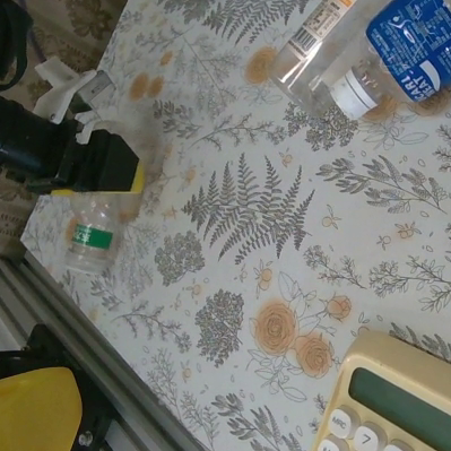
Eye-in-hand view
**To help a person at the camera spot the white label at (305, 41), should I tell them it's left or right of the calculator at (414, 423)? Answer in JSON.**
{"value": "left"}

**If you kept only the pixel columns with index below width / 2, would the white label at (305, 41) still be visible? Answer in JSON.**
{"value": "no"}

